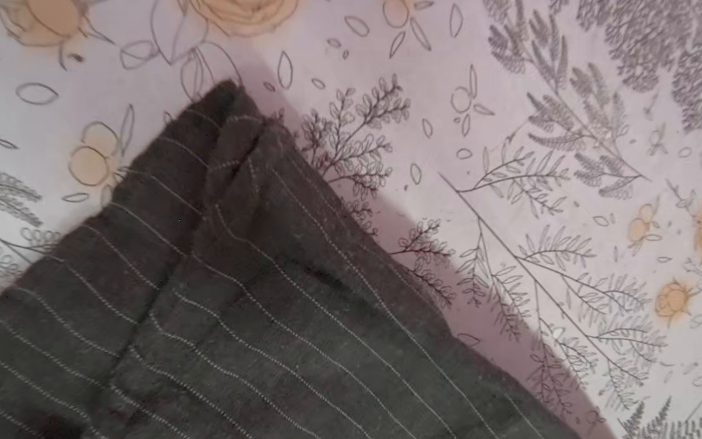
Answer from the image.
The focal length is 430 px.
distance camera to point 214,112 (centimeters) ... 12.8
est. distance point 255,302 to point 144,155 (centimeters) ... 5.2
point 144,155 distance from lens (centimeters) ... 12.4
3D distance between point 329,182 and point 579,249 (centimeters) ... 11.6
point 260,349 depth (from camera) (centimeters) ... 13.1
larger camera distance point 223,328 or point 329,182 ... point 329,182
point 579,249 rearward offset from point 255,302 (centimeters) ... 6.4
